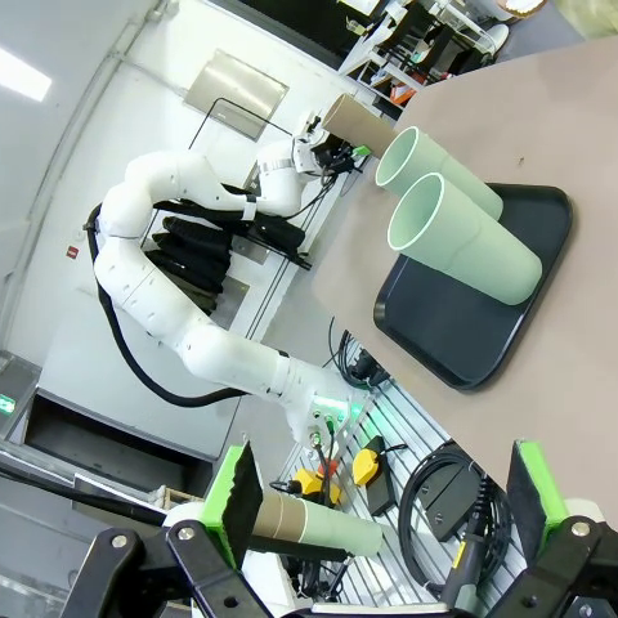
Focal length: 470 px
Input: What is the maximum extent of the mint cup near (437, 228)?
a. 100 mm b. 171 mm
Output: b
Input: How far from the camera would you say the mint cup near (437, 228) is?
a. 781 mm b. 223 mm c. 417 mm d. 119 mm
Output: c
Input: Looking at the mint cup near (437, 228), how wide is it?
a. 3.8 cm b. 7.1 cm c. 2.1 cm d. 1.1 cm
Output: b
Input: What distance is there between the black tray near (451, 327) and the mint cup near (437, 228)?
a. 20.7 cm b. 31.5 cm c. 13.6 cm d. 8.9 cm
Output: a
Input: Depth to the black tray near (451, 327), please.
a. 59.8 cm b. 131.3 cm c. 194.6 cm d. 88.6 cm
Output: a
